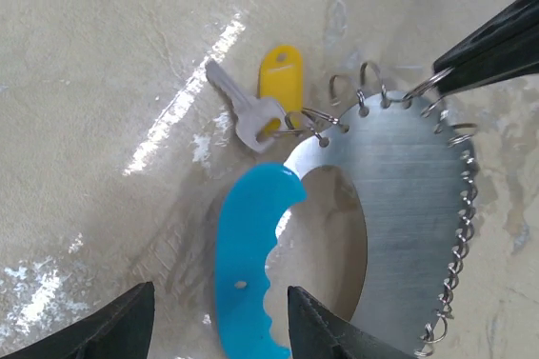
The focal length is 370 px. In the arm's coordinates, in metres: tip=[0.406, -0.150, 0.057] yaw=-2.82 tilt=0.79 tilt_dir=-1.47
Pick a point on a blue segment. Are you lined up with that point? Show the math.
Blue segment: pixel (254, 207)
Spot straight below the gripper: (204, 271)
Gap right in the picture ≈ 0.018 m
Gap up in the picture ≈ 0.034 m
Picture right, in the arm's axes = (cos(yaw), sin(yaw)) = (cos(-2.82), sin(-2.82)) = (-0.949, -0.316)
Picture up, in the arm's axes = (-sin(yaw), cos(yaw)) = (0.316, -0.949)
Move = gap right * picture right + gap up * picture up = 0.018 * (-0.949, -0.316) + 0.034 * (0.316, -0.949) = (-0.006, -0.038) m
New position = tip + move = (0.406, -0.150) + (-0.006, -0.038) = (0.400, -0.188) m
Length of the move = sqrt((-0.006)^2 + (-0.038)^2) = 0.038 m
Lined up (within 0.02 m)? 0.038 >= 0.02, so no
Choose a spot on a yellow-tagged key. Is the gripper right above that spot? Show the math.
Yellow-tagged key: pixel (282, 70)
Spot straight below the gripper: (204, 271)
Gap right in the picture ≈ 0.040 m
Gap up in the picture ≈ 0.105 m
Picture right, in the arm's axes = (cos(yaw), sin(yaw)) = (cos(-2.82), sin(-2.82)) = (-0.949, -0.316)
Picture up, in the arm's axes = (-sin(yaw), cos(yaw)) = (0.316, -0.949)
Move = gap right * picture right + gap up * picture up = 0.040 * (-0.949, -0.316) + 0.105 * (0.316, -0.949) = (-0.005, -0.112) m
New position = tip + move = (0.406, -0.150) + (-0.005, -0.112) = (0.401, -0.262) m
Length of the move = sqrt((-0.005)^2 + (-0.112)^2) = 0.112 m
Lined up (within 0.02 m)? 0.112 >= 0.02, so no
